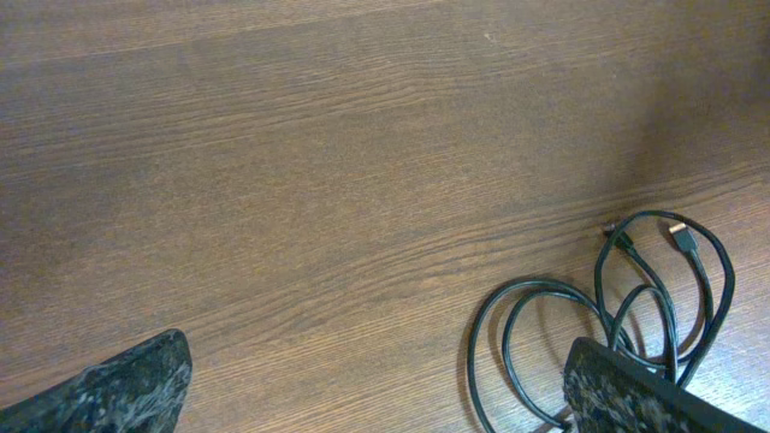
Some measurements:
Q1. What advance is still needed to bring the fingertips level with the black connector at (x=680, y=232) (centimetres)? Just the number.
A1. 25.3

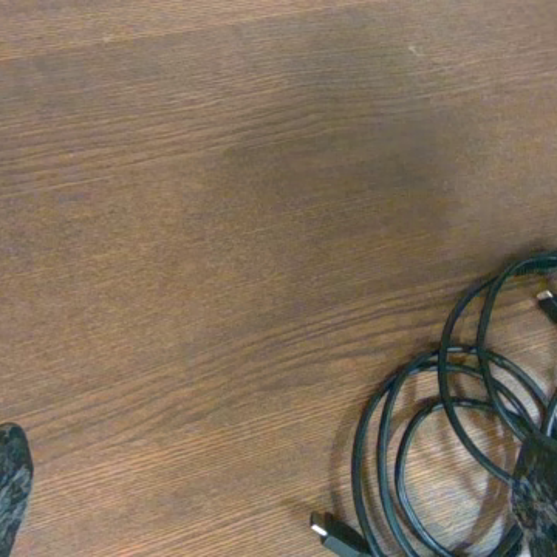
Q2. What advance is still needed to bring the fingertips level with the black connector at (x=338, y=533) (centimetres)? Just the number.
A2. 12.7

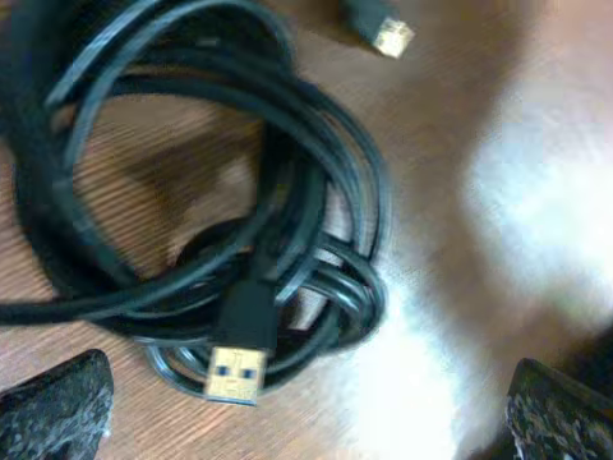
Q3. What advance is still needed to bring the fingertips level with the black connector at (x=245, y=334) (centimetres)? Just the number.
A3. 0.9

